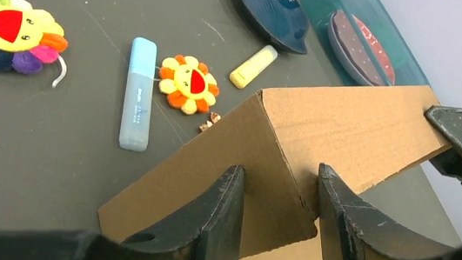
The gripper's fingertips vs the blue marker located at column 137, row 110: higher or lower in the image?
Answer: Lower.
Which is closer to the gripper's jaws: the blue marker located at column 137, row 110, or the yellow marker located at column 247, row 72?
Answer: The blue marker.
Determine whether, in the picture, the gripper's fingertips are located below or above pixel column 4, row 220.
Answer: Above.
